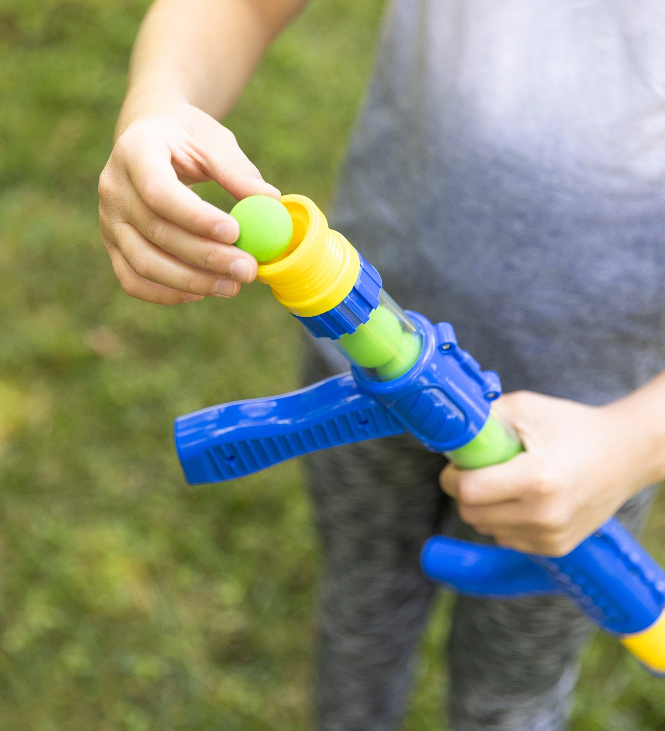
1. Distance of the green foam ball @ [262, 226] relative to the clear plastic tube @ [382, 342] (m)? Number only.
0.128
2. Depth of the spot at [457, 146] from the viewer (m)? Number only.
0.843
3. Estimate depth: the spot at [494, 566]. (Unit: m) Number only.
0.887
4. I want to know how far the ribbed barrel grip @ [277, 430] is from the spot at [457, 146]. (Unit: m) Number only.
0.237
5. How far does the clear plastic tube @ [382, 342] lie from the point of view of this shot (m)? Number only.
0.731
6. Range to the ribbed barrel grip @ [277, 430] (m)? Number only.
0.802
7. what depth is the green foam ball @ [262, 226] at
(Unit: m) Number only.
0.642
